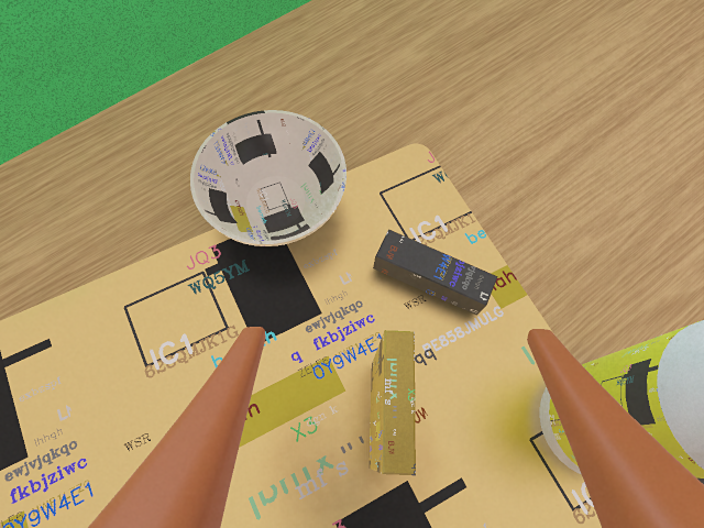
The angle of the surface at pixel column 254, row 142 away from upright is 37°.
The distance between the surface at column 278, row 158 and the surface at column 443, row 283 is 150 mm.
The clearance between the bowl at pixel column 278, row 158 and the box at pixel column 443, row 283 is 37 mm.
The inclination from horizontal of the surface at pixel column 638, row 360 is 90°.
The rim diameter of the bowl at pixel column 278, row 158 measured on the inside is 97 mm.
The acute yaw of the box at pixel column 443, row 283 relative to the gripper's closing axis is 25°.
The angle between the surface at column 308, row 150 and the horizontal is 52°.
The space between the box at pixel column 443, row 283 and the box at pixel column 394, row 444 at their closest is 55 mm.
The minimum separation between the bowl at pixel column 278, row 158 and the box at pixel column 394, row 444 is 84 mm.
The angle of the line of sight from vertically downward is 22°.
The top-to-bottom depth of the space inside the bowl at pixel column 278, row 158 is 37 mm.
